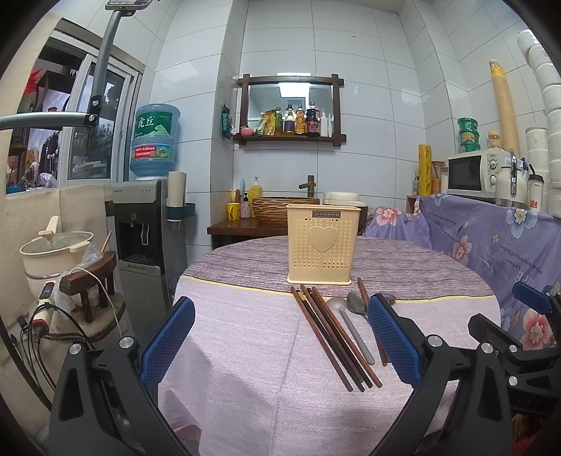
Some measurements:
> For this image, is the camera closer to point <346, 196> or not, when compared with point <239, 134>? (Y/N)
Y.
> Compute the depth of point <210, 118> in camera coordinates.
101.6 cm.
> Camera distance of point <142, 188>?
82.6 cm.
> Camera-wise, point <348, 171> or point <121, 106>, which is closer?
Point <121, 106>.
